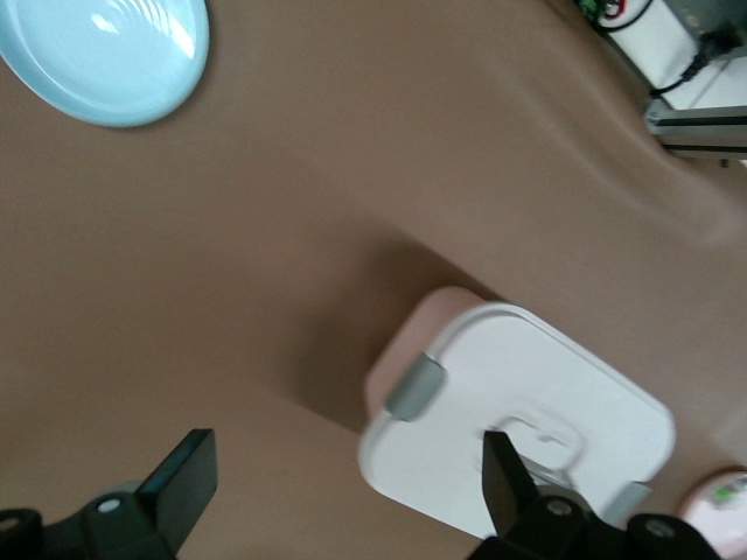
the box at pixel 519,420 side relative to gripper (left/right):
Right.
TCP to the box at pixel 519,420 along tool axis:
288 millimeters.
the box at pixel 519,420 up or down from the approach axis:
Down.
